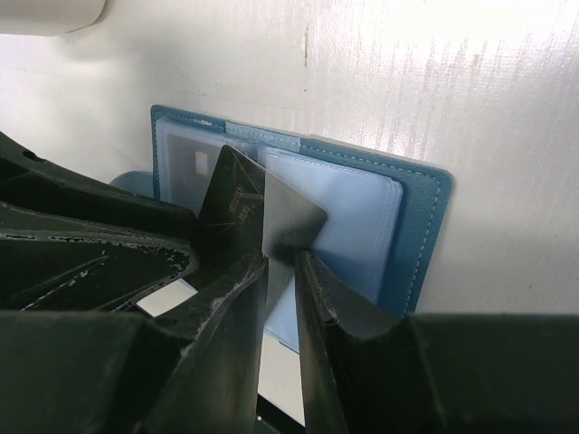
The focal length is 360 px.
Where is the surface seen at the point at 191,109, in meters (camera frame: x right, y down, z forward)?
(-0.049, -0.053, 0.181)

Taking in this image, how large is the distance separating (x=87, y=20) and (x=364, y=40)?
0.536ft

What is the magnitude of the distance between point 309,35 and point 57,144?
0.252m

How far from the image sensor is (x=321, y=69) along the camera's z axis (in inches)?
5.21

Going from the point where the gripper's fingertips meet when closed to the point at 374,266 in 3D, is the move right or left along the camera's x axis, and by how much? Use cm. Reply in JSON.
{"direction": "right", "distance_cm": 3.6}

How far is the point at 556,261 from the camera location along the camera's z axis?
0.104 m

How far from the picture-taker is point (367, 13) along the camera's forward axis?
0.383ft

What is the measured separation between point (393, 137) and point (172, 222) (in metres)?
0.113

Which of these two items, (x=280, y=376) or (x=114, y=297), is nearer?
(x=114, y=297)

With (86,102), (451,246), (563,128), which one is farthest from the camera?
(86,102)

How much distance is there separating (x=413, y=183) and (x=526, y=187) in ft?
0.106

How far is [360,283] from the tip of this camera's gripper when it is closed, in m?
0.034

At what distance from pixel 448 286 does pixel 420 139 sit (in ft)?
0.173

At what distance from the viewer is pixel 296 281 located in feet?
0.497

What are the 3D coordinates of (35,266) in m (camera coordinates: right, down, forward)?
(-0.099, 0.020, 0.138)

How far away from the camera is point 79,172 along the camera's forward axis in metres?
0.279

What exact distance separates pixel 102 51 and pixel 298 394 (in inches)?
9.08

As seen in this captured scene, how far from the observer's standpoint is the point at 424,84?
11.2 cm

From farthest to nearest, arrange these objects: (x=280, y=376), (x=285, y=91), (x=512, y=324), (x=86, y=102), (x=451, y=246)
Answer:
(x=86, y=102), (x=280, y=376), (x=285, y=91), (x=451, y=246), (x=512, y=324)

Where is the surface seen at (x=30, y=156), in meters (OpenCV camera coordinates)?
(-0.118, -0.026, 0.161)

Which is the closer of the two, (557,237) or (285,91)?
(557,237)

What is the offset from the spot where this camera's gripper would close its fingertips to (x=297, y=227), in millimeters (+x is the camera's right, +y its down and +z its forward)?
(7, -13, 2)

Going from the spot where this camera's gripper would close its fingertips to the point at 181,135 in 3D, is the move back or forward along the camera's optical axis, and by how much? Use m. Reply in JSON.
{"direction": "forward", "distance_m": 0.033}

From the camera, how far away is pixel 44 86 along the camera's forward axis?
27.4cm

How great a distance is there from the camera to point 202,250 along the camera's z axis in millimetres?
185

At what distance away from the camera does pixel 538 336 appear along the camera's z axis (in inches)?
1.25

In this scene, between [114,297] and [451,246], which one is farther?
[114,297]
